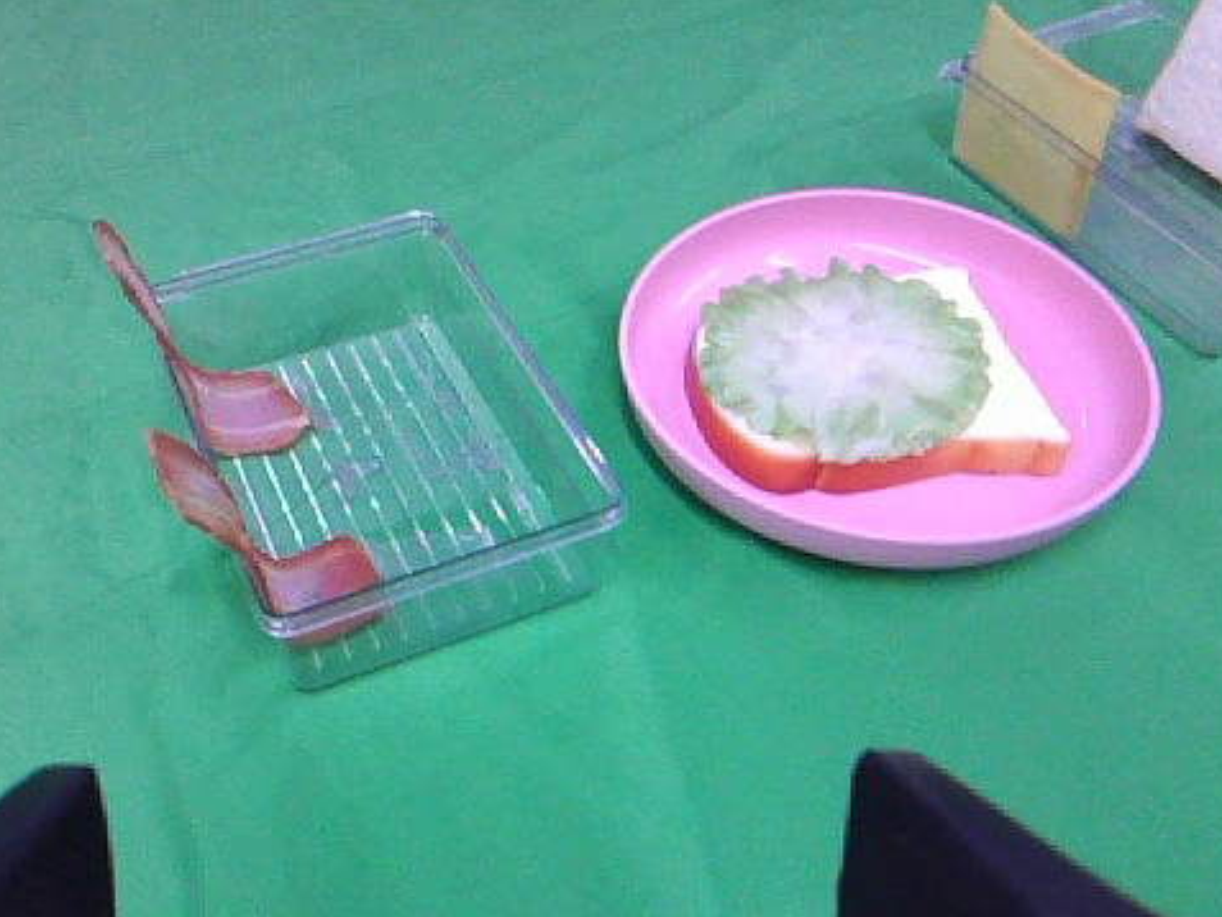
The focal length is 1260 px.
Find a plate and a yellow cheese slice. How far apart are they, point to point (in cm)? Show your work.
Plate: pixel (1082, 352), depth ≈ 53.1 cm
Yellow cheese slice: pixel (1036, 154), depth ≈ 59.9 cm
Gap in the image plane ≈ 10.2 cm
Depth gap = 59.9 - 53.1 = 6.8 cm
Total distance = sqrt(gap in the image plane^2 + depth gap^2) = sqrt(10.2^2 + 6.8^2) = 12.3 cm
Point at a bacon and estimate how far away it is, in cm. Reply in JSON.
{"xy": [247, 411], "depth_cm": 53.5}
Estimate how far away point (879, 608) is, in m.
0.467
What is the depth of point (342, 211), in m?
0.637
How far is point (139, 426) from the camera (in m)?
0.538
